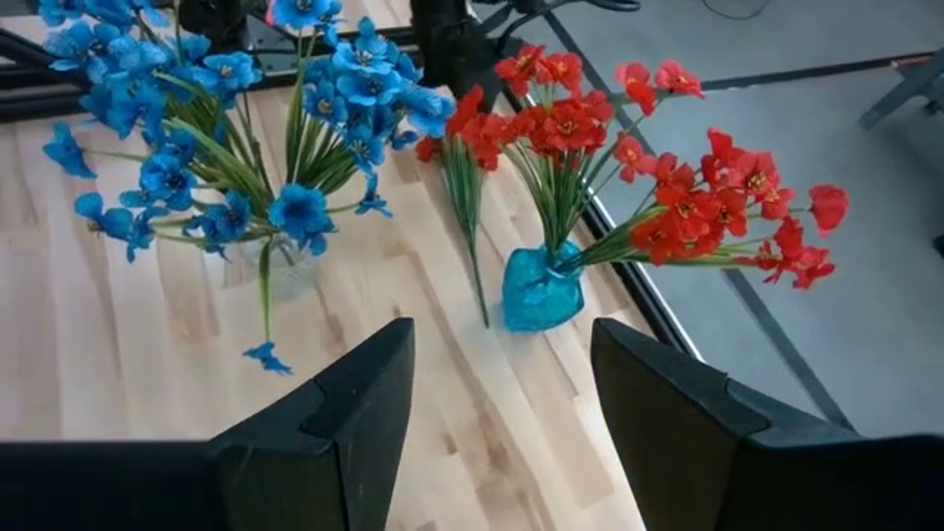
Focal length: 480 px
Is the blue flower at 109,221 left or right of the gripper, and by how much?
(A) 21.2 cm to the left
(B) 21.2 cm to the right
A
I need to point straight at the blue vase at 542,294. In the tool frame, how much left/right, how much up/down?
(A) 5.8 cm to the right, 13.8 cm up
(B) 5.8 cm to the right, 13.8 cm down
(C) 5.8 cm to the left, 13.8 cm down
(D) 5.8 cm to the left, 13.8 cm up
B
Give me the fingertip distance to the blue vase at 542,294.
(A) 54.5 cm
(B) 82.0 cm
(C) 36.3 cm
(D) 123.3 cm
C
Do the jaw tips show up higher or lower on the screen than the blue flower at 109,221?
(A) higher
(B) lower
B
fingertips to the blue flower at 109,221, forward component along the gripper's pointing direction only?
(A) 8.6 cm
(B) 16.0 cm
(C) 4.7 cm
B
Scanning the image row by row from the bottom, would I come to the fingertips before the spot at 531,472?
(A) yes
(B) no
B
